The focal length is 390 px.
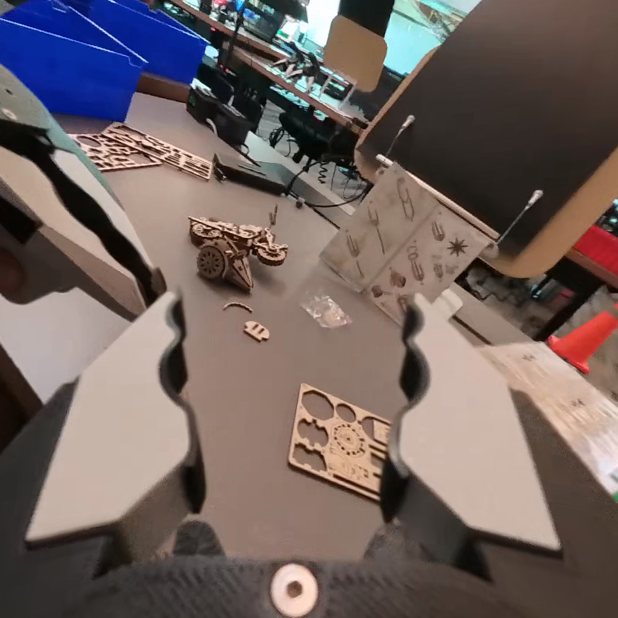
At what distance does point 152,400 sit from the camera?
0.082 metres

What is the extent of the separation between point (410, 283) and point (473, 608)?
52.6cm

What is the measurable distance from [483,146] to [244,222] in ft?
1.165

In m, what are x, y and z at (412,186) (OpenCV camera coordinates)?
(0.141, -0.168, 0.547)

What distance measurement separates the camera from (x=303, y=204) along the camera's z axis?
30.07 inches

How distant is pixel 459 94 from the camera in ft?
1.919

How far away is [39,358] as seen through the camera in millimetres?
260

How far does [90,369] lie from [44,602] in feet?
0.164

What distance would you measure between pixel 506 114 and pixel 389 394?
434mm

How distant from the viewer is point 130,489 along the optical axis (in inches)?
2.50

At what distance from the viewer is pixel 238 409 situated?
1.000 ft

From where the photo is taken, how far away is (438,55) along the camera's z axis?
0.605 meters

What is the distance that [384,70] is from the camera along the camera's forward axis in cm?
256.0

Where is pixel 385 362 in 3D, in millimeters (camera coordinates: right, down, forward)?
(88, 65, 459)

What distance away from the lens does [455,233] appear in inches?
21.40

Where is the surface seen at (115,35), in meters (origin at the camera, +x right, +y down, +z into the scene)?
(-0.396, -0.552, 0.794)

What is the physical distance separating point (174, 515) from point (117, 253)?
16.4cm
